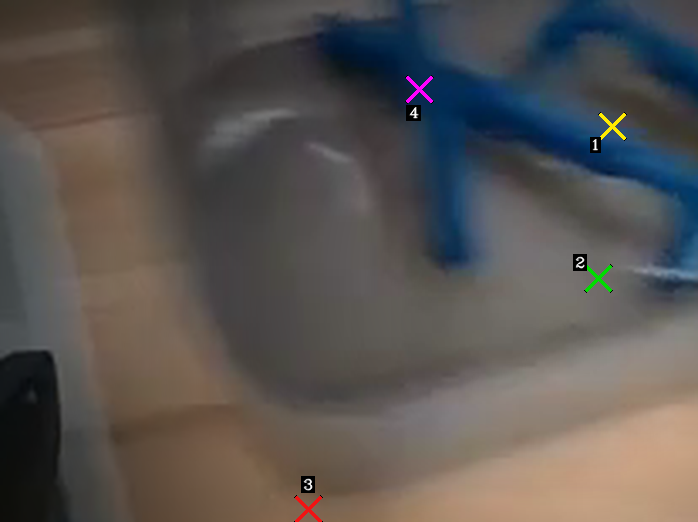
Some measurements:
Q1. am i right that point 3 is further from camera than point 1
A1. No.

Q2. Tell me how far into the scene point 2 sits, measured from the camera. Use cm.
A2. 26.2

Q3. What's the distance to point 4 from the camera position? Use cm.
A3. 25.1

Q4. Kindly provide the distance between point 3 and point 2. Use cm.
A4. 8.7

